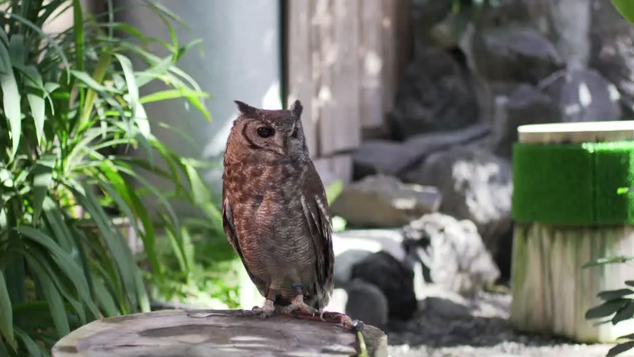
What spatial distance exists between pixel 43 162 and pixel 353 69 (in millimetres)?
4051

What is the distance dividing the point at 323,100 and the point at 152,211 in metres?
1.95

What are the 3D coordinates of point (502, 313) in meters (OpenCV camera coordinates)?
(1.03, 0.75, 4.84)

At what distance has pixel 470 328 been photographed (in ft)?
14.6

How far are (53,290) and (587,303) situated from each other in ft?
8.70

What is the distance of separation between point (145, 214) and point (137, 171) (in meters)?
2.13

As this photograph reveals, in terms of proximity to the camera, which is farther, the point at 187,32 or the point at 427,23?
the point at 427,23

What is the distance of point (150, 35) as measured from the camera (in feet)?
15.2

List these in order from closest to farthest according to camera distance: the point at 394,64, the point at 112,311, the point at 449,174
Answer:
the point at 112,311
the point at 449,174
the point at 394,64

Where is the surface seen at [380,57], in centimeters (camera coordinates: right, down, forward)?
(50, -95, 680)

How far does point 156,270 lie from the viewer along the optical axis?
9.54ft

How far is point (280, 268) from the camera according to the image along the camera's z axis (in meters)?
2.05

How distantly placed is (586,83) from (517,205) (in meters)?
2.29

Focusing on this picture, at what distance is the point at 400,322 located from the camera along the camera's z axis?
4.58 meters

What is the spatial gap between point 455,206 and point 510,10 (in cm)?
197

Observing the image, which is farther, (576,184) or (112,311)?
(576,184)

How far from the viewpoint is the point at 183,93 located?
2.94 meters

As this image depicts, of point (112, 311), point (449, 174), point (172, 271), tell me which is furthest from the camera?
point (449, 174)

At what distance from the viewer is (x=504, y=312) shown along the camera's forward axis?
4856mm

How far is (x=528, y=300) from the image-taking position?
14.2 feet

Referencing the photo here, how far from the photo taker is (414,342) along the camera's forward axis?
164 inches

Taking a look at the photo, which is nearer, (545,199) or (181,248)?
(181,248)

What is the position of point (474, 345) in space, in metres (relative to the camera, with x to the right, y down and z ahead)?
(0.75, 0.80, 4.14)
